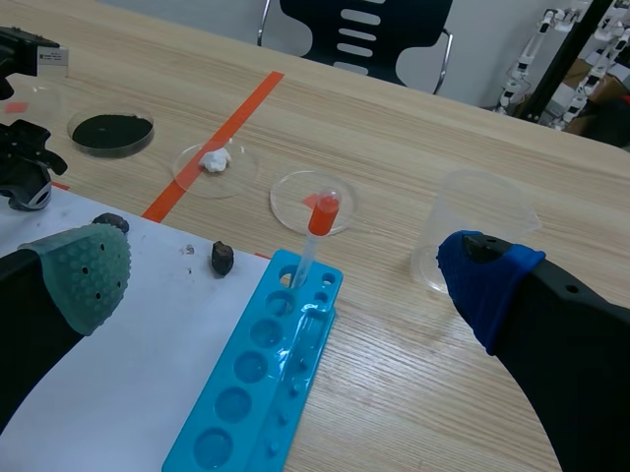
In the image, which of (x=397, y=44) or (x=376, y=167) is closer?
(x=376, y=167)

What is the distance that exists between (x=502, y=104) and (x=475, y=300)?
1.910 metres

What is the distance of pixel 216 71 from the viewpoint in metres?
0.546

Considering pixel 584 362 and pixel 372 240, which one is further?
pixel 372 240

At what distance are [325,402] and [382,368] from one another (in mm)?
54

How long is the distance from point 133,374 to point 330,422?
146 millimetres

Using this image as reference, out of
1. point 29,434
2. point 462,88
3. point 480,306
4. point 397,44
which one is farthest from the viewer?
point 462,88

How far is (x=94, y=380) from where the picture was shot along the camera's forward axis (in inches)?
10.57

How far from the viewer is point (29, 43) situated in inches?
11.08

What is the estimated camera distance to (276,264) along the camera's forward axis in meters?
0.264

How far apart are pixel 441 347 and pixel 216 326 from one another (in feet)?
0.610

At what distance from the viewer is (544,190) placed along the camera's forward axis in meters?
0.472

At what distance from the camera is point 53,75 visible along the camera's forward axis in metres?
0.305

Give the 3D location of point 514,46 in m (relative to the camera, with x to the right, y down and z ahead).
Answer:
(0.827, -0.804, 1.630)

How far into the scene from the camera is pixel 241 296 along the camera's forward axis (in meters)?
0.326

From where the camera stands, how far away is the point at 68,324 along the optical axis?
0.282 feet

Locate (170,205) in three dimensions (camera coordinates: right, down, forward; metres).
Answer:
(-0.148, -0.029, 0.379)

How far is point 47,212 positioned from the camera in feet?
1.158

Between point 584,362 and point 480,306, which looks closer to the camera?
point 584,362

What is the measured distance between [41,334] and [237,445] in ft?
0.477

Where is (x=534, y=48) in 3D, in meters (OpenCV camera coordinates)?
(0.866, -0.756, 1.547)

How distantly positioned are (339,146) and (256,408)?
341 mm

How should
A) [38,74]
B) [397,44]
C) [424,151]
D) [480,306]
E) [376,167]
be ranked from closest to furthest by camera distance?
[480,306]
[38,74]
[376,167]
[424,151]
[397,44]
